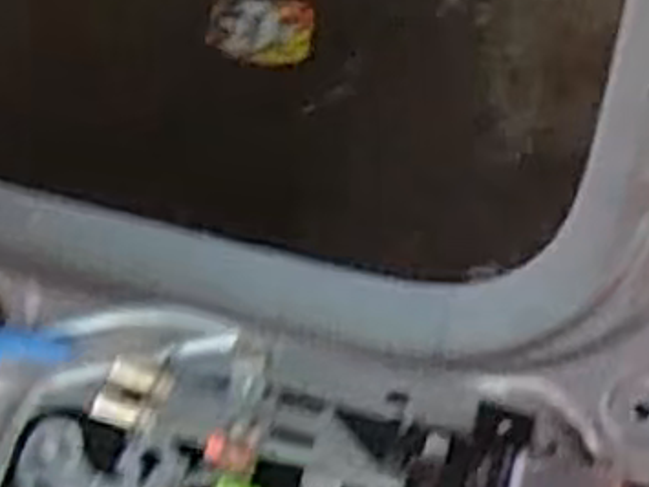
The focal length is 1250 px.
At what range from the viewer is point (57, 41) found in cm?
159.4

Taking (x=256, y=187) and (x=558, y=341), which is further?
(x=256, y=187)

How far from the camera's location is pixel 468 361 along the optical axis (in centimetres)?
62.3

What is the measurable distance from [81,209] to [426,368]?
204mm

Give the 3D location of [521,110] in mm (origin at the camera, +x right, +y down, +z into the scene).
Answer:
(240, -161, 1528)

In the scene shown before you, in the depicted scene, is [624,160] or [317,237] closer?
[624,160]

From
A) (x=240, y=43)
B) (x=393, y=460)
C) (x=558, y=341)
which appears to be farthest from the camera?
(x=240, y=43)

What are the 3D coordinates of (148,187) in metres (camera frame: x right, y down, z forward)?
(-0.227, -0.072, 1.617)

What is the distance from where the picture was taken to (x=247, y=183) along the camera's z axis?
161.3cm

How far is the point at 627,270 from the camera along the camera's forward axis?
2.086 ft

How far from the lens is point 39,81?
159.1 centimetres

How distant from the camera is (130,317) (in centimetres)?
59.4

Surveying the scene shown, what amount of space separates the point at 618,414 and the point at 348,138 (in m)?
1.01

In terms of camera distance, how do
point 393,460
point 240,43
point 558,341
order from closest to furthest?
point 393,460, point 558,341, point 240,43

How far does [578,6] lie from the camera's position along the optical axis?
1513mm

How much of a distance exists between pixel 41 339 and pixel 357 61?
1.00 metres

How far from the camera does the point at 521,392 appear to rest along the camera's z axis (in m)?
0.59

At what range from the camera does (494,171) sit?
5.092 ft

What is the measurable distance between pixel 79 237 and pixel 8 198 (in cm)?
5.2

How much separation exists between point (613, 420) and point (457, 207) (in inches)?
39.89

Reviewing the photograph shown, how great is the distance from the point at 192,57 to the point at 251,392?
1.13 m

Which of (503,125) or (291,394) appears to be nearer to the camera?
(291,394)

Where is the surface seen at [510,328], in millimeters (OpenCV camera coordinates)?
(94, 43, 635)
